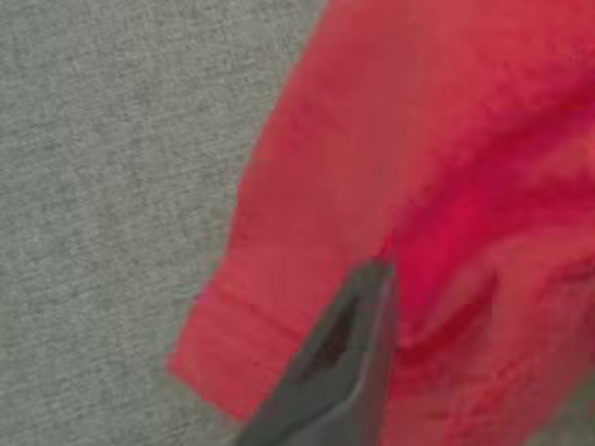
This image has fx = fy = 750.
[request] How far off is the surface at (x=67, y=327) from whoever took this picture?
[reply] Close to 0.156 meters.
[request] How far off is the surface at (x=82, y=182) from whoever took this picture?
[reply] Close to 0.164 meters.
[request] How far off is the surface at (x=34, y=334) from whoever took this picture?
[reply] Close to 0.157 meters.
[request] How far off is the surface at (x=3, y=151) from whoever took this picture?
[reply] Close to 0.169 meters.
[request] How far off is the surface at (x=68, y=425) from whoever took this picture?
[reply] Close to 0.151 meters.
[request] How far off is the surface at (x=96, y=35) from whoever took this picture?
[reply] Close to 0.173 meters.
